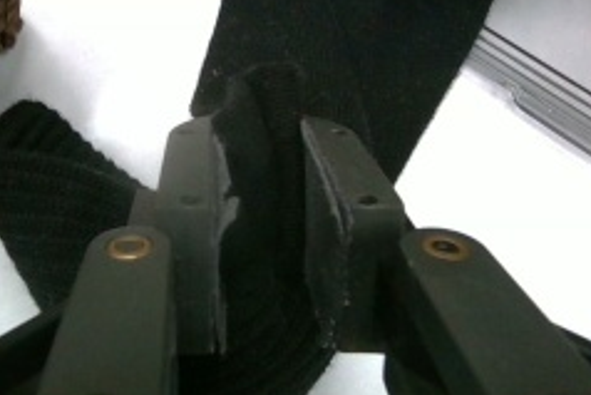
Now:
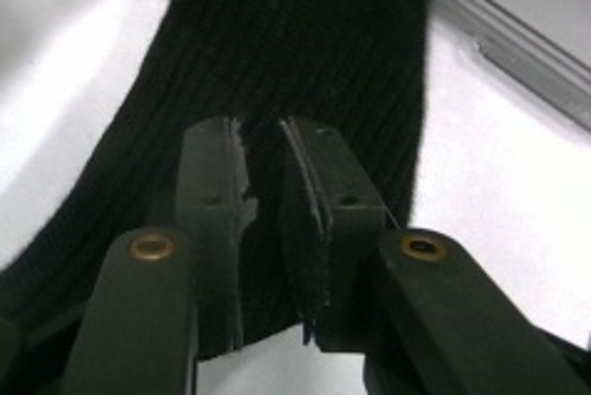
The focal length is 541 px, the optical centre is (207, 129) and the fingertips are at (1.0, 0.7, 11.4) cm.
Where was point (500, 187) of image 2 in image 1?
[533, 224]
